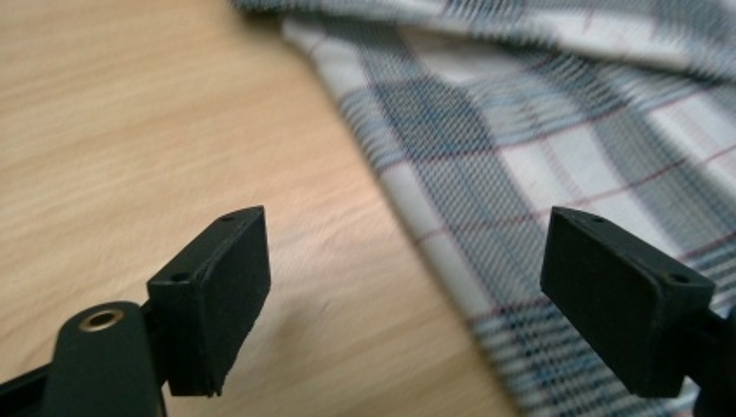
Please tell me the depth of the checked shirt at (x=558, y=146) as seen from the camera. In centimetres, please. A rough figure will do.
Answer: 14 cm
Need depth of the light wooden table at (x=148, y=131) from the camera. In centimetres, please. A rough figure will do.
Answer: 15 cm
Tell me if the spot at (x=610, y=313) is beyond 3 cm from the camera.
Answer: Yes
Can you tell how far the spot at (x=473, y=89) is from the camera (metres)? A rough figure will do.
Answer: 0.15 m
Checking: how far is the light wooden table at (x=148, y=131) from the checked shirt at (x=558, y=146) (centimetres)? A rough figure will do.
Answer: 16 cm
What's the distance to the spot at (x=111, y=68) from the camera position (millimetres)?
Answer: 163 mm
